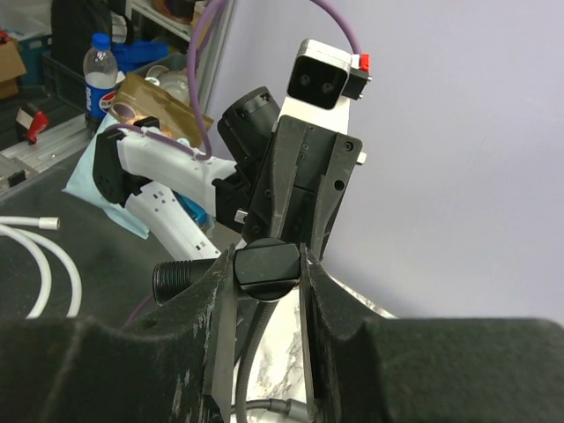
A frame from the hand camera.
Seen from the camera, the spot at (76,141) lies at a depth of 784 mm.
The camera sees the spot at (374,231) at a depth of 732 mm.
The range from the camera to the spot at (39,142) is 746 mm.
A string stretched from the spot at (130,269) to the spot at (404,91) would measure 571 mm.
